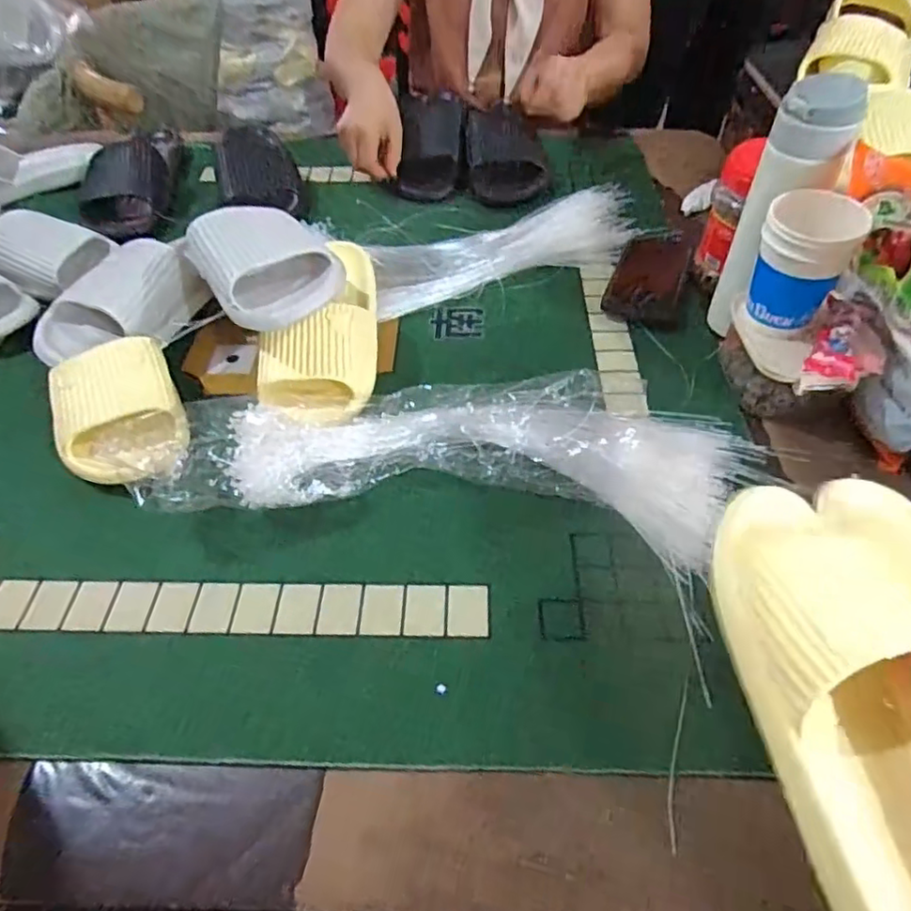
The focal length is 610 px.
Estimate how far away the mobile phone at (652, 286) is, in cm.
70.1
